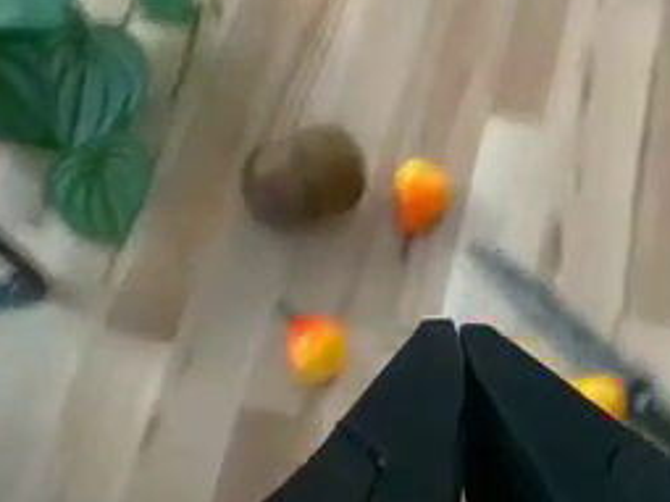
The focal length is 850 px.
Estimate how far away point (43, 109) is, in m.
0.408
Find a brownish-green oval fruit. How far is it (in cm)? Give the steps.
Position in the image: (303, 169)
Edge pixels: (246, 195), (363, 156)
Apparent size = √((363 − 246)² + (195 − 156)²) = 123 px
True size ≈ 6.4 cm
Distance = focal length × true size ÷ apparent size = 850 × 6.4 ÷ 123 = 44.2 cm
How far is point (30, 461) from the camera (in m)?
0.428
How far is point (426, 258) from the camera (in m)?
0.465
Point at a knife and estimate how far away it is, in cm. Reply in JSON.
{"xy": [560, 324], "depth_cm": 44.9}
